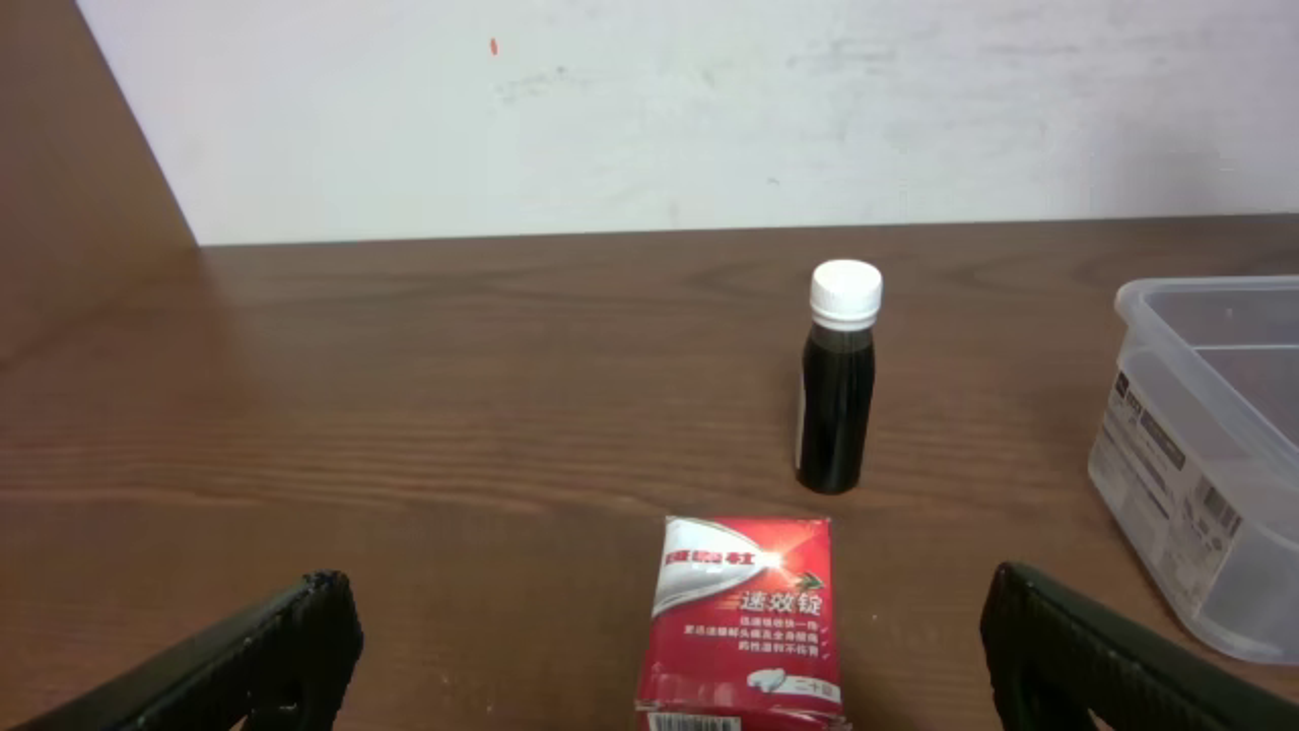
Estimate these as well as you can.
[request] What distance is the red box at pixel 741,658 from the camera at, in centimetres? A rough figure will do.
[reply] ~20 centimetres
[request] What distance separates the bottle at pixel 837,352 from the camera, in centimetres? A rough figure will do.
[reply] ~29 centimetres
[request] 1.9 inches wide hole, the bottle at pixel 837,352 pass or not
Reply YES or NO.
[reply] YES
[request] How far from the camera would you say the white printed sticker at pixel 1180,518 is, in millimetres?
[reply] ~242 millimetres
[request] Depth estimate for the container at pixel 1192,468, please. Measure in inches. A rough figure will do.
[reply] ~9 inches
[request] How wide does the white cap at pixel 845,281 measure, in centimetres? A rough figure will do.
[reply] ~3 centimetres
